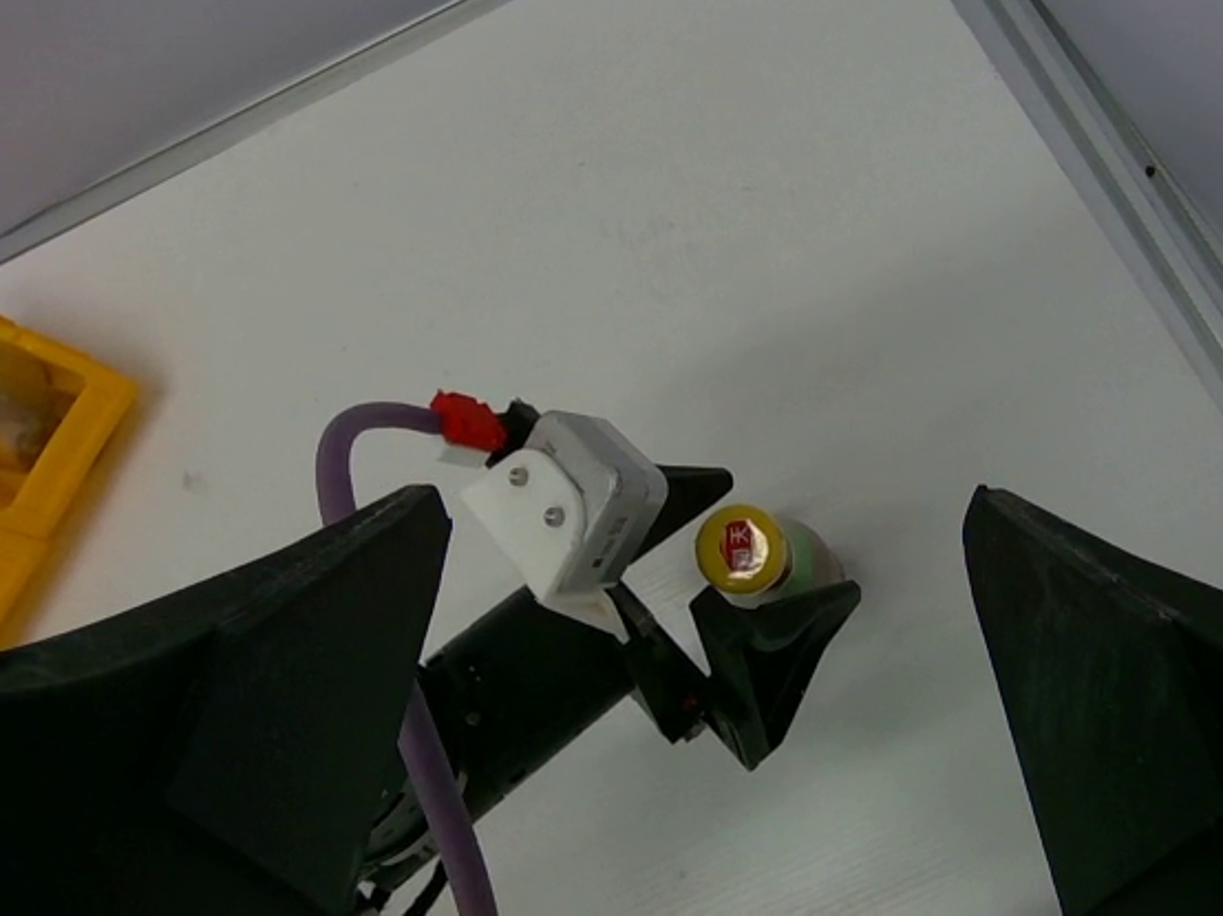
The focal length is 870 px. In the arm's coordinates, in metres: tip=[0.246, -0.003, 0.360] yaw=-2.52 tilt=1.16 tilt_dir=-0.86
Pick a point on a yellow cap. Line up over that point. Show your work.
Yellow cap: pixel (742, 550)
Going straight down, the gripper lands at: (848, 605)
Offset right in the image: about -0.025 m
Offset up in the image: about 0.010 m
Image right, in the arm's axes = (cos(yaw), sin(yaw)) = (cos(-2.52), sin(-2.52)) = (-0.813, -0.582)
Image up, in the arm's axes = (-sin(yaw), cos(yaw)) = (0.582, -0.813)
Move = offset right * image right + offset up * image up = -0.025 * (-0.813, -0.582) + 0.010 * (0.582, -0.813) = (0.026, 0.006) m
New position = tip + move = (0.246, -0.003) + (0.026, 0.006) = (0.272, 0.003) m
Length of the move = sqrt(0.026^2 + 0.006^2) = 0.027 m
Already lined up (within 0.02 m)? 0.027 >= 0.02, so no
